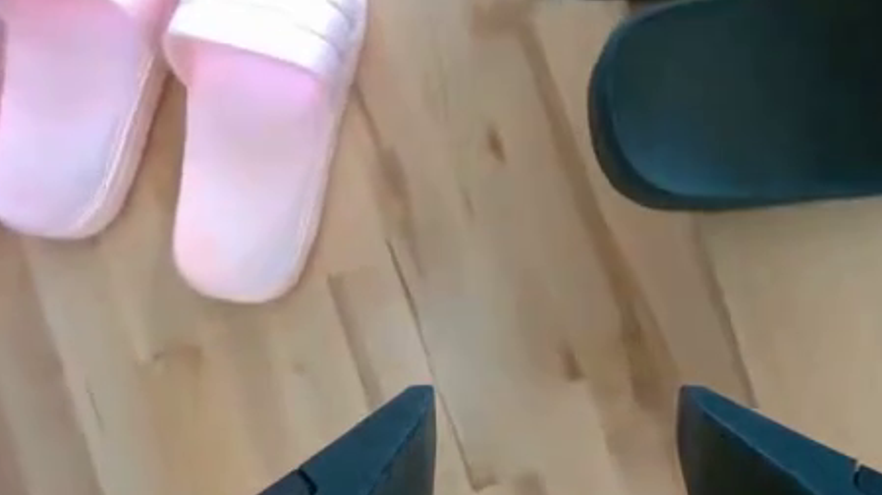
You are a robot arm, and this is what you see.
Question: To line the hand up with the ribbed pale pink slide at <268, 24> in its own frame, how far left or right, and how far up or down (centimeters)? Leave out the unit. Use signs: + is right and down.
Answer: (-14.9, -7.9)

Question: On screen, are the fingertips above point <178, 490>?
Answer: yes

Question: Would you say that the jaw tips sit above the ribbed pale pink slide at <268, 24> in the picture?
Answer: no

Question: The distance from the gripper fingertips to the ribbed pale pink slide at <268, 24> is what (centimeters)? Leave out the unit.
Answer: 34.0

